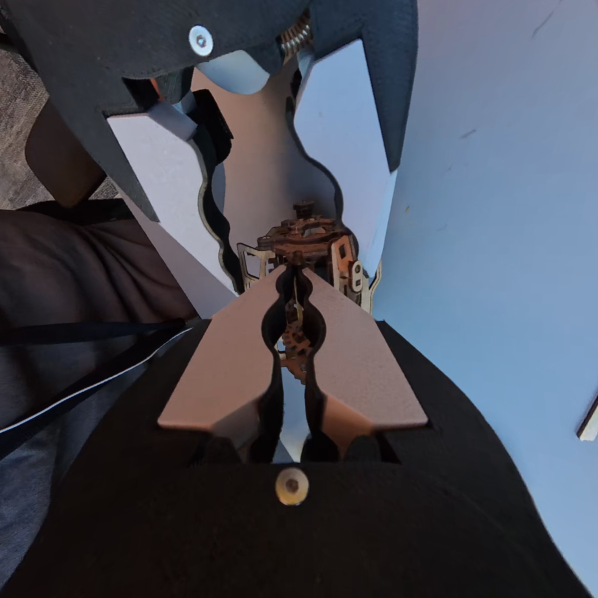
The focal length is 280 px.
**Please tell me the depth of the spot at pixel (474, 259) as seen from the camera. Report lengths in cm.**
17.8 centimeters.

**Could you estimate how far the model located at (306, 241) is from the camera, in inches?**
5.3 inches.

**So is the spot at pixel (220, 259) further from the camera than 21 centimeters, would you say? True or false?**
False.

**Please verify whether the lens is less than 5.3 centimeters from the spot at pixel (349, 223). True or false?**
False.

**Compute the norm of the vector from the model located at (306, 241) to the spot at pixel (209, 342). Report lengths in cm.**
7.1 centimeters.

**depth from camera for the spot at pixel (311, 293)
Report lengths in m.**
0.108 meters.

